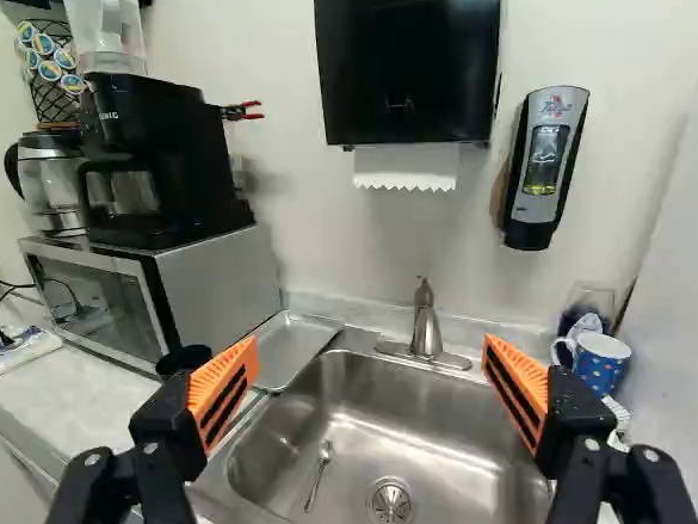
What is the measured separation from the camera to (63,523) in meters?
0.08

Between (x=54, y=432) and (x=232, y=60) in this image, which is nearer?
(x=54, y=432)

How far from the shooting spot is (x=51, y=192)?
0.72 metres

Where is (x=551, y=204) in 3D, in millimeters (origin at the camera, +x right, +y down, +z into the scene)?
(384, -108, 513)

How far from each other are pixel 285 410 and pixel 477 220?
24.88 inches

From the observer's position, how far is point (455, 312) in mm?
758

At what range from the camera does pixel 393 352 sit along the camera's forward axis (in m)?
0.74

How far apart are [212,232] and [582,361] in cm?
85.8

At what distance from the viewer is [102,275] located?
611 mm

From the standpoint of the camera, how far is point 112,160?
656mm

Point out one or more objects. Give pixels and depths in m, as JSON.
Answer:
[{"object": "steel sink", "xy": [375, 439], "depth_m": 0.704}, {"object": "faucet", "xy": [426, 326], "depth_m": 0.680}, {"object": "spoon", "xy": [319, 475], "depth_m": 0.644}, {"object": "metal tray", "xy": [295, 347], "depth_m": 0.787}, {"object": "towel dispenser", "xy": [407, 63], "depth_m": 0.442}, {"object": "blue dotted mug", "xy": [603, 364], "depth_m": 0.482}]

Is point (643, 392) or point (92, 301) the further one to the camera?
point (92, 301)

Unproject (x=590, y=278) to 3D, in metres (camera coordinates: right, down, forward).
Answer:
(0.532, 0.037, 0.581)

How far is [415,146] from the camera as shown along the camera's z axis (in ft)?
1.67

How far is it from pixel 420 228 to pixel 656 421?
0.57m

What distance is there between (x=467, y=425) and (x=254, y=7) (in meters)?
1.15

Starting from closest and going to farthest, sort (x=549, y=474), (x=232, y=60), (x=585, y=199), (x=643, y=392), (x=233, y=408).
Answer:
(x=549, y=474)
(x=233, y=408)
(x=643, y=392)
(x=585, y=199)
(x=232, y=60)

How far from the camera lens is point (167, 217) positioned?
680 millimetres
